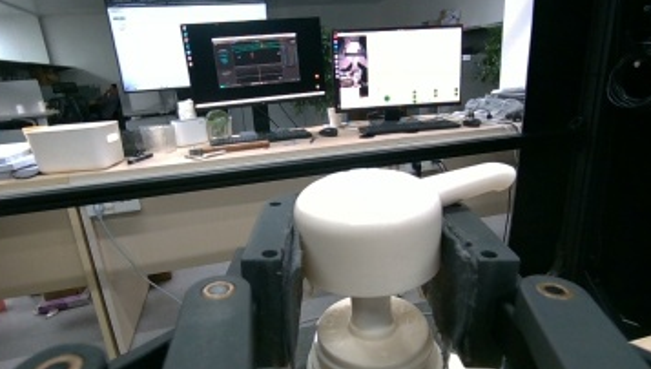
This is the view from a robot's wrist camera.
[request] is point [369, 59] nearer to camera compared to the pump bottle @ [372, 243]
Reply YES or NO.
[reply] NO.
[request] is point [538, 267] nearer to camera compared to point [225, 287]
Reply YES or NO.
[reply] NO.
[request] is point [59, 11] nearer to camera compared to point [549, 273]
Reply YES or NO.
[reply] NO.
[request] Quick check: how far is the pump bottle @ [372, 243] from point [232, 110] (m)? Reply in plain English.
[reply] About 1.9 m, straight-line.
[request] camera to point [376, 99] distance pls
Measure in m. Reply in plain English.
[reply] That's 1.8 m.
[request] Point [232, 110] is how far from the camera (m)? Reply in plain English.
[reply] It's about 1.9 m away.
